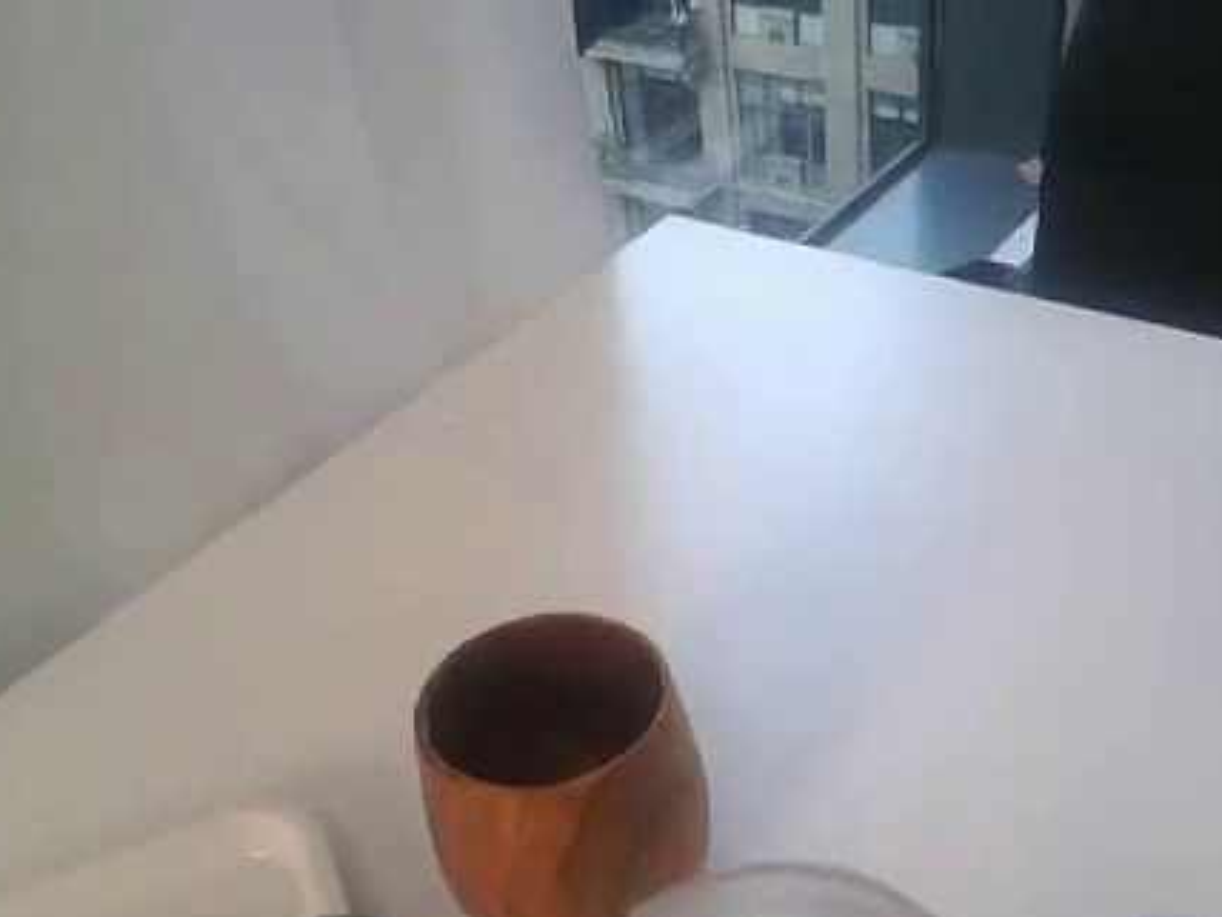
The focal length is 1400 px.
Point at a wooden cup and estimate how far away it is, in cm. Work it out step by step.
Location: (603, 841)
Endpoints: (428, 830), (691, 742)
Size in the image = sqrt((691 - 428)**2 + (830 - 742)**2) = 277 px
True size ~ 7.2 cm
Depth = focal length * true size / size in the image = 1400 * 7.2 / 277 = 36.4 cm
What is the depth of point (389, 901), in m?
0.42
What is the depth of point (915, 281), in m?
0.68
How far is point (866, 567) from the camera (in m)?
0.52
